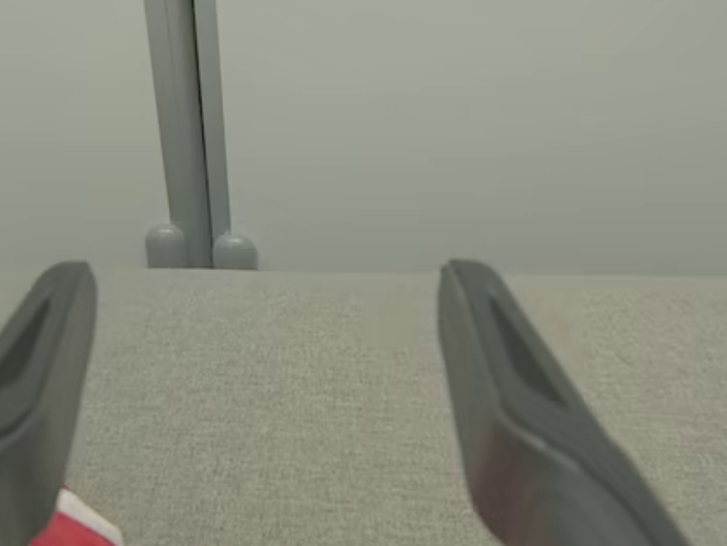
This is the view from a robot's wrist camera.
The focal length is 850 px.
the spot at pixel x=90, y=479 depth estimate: 31.0 centimeters
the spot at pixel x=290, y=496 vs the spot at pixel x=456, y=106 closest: the spot at pixel x=290, y=496
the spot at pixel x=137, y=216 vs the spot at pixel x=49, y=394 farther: the spot at pixel x=137, y=216
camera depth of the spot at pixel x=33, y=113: 72.8 centimeters
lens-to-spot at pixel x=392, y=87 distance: 69.5 centimeters
